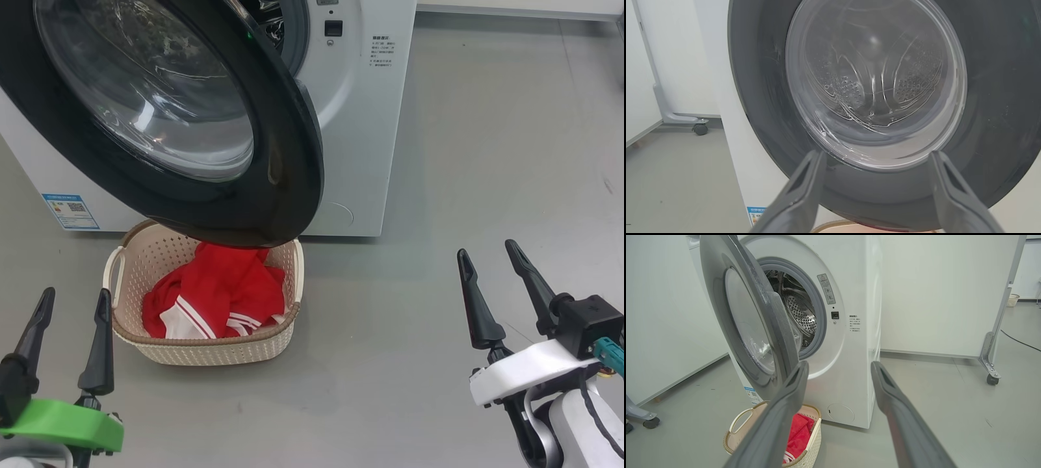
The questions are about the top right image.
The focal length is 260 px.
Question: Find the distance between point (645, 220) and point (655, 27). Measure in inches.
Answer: ~27.1 in

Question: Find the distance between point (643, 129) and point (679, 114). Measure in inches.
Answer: ~5.4 in

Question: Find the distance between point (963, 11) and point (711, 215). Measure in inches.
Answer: ~29.7 in

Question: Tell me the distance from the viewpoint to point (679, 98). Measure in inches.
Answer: ~45.8 in

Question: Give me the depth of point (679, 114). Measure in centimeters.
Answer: ~119.4 cm

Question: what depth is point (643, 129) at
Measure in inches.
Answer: ~43.3 in

